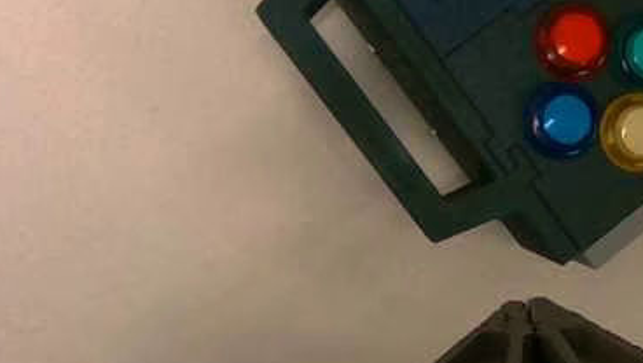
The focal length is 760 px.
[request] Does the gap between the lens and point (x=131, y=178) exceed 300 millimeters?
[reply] yes
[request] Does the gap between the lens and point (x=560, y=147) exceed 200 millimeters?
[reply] yes
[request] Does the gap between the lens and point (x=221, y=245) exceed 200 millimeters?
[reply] yes
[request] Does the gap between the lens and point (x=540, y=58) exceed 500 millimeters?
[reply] no
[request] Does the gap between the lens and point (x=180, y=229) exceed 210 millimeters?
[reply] yes
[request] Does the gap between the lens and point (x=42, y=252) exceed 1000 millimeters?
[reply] no
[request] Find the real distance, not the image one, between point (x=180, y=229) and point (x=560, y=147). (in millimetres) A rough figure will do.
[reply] 194
